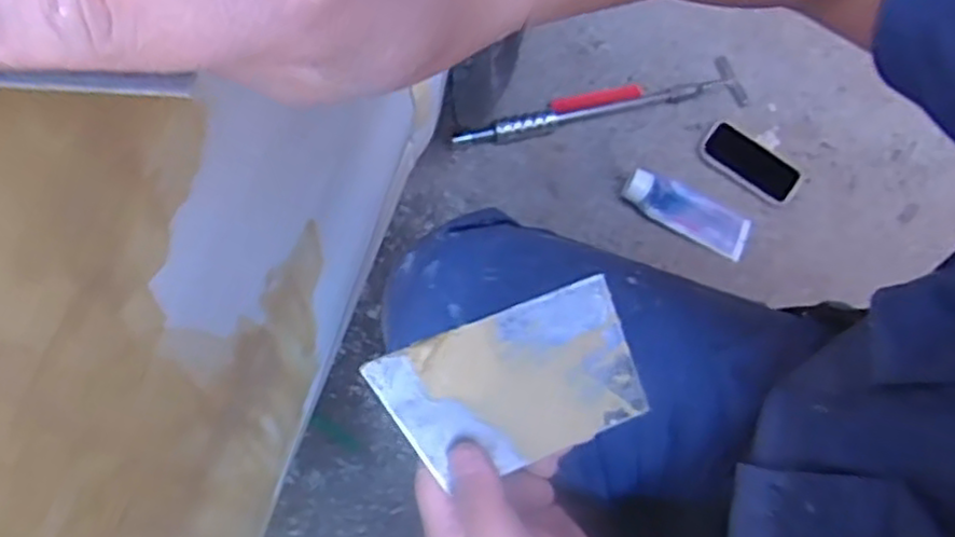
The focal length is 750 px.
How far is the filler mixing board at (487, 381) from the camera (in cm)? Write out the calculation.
Opposite edges: (401, 432), (628, 345)
True size ≈ 12.1 cm
Size in the image = sqrt((628 - 401)^2 + (432 - 345)^2) = 243 px
Distance from the camera = focal length * true size / size in the image = 750 * 12.1 / 243 = 37.3 cm
